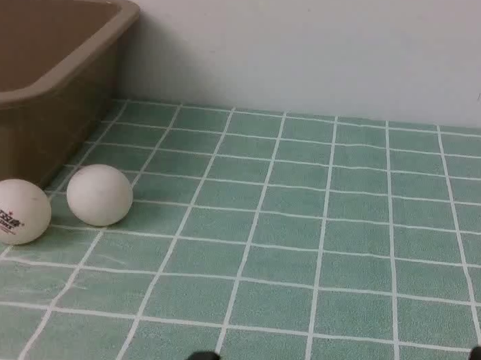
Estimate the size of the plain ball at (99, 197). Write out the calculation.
True span: about 4.0 cm
Edges: (99, 164), (99, 226)
Apparent span = 226 - 164 = 62 px
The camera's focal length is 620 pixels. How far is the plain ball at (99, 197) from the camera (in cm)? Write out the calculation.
Distance from the camera = focal length * true span / apparent span = 620 * 4.0 / 62 = 40.0 cm
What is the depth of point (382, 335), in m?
0.35
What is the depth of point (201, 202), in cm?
45.0
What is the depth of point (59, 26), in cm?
53.6
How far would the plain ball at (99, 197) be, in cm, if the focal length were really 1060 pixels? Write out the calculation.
Distance from the camera = focal length * true span / apparent span = 1060 * 4.0 / 62 = 68.4 cm
